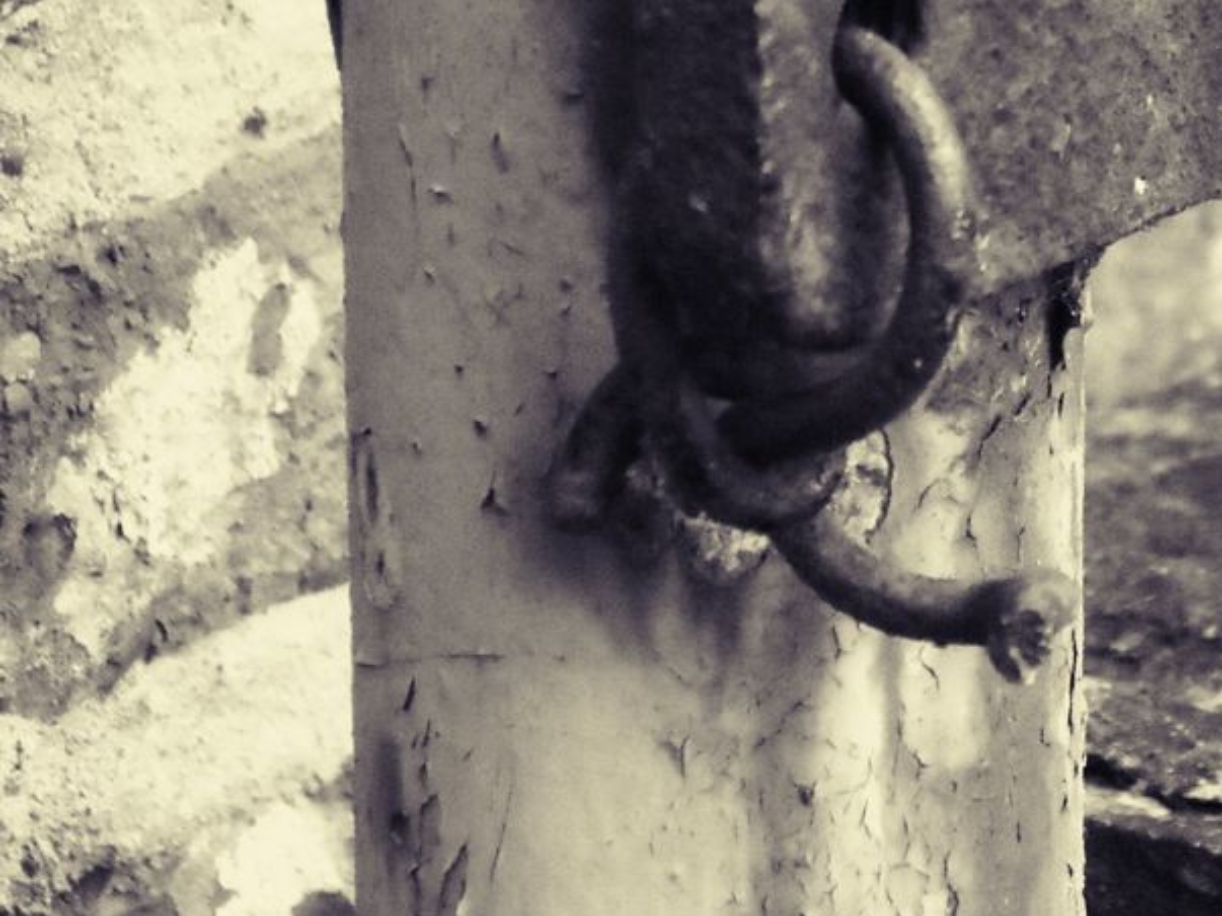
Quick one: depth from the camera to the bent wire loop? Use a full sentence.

Judging by eye, the bent wire loop is 39.7 centimeters from the camera.

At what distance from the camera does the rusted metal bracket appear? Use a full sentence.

The camera sees the rusted metal bracket at a depth of 41.5 centimeters.

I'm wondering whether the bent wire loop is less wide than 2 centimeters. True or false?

false

